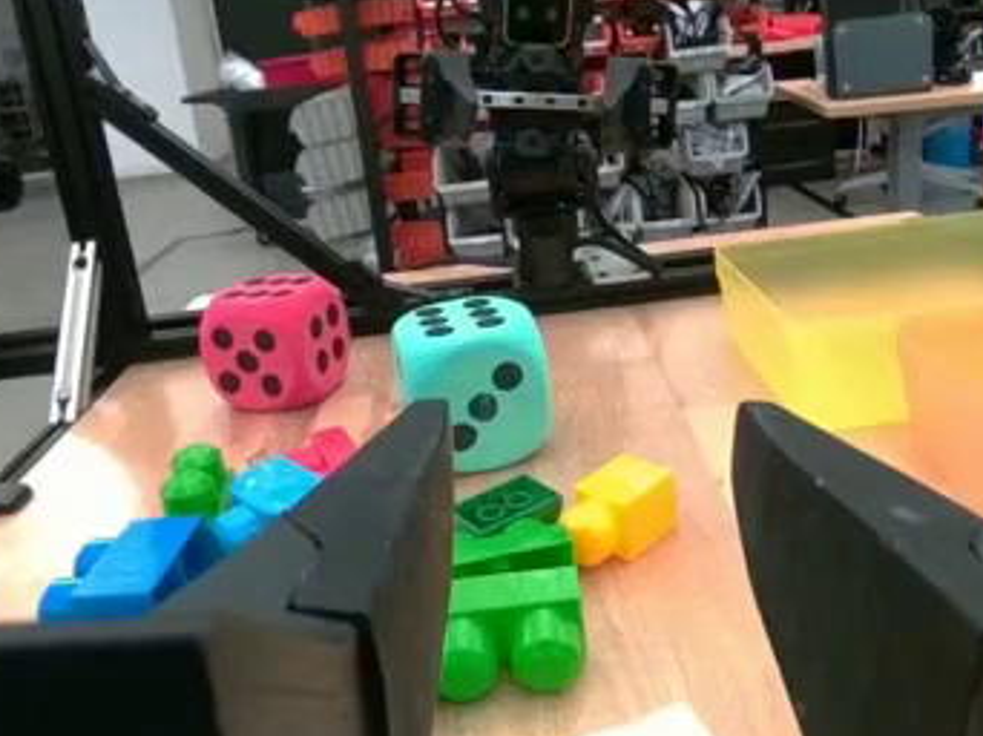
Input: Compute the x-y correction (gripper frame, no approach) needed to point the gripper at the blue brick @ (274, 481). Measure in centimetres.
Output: left: 13.0 cm, down: 20.0 cm
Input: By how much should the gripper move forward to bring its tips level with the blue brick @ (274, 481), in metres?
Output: approx. 0.302 m
